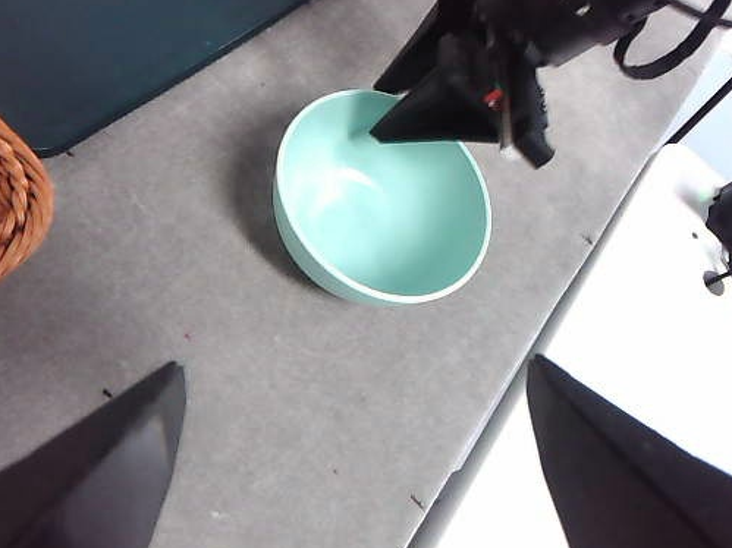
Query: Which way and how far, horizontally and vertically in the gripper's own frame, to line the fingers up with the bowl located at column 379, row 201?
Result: It's 1.1 cm right and 5.9 cm down in the gripper's frame.
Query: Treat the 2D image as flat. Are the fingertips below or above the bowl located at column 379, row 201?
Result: The fingertips appear below the bowl located at column 379, row 201 in the 2D image.
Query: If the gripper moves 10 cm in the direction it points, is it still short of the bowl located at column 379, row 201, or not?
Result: yes
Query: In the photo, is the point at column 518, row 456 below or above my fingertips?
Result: The point at column 518, row 456 appears below the fingertips in the photo.
